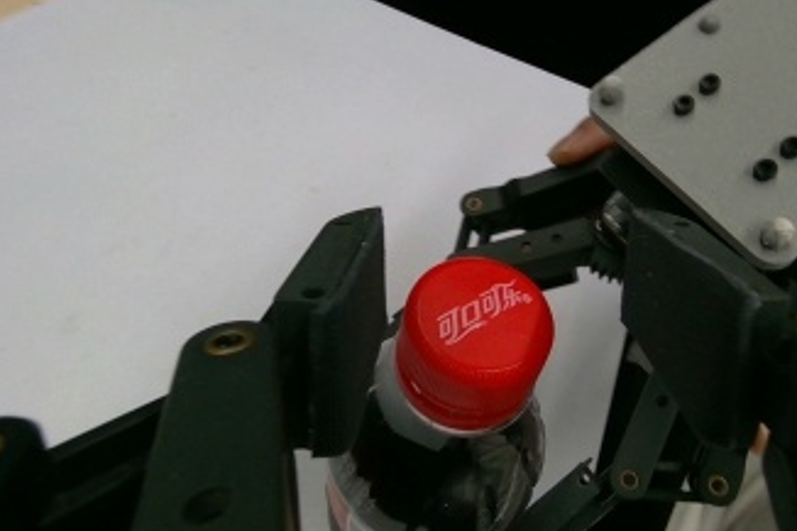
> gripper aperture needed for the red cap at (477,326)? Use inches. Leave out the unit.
1.2
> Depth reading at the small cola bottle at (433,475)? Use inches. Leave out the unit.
5.1
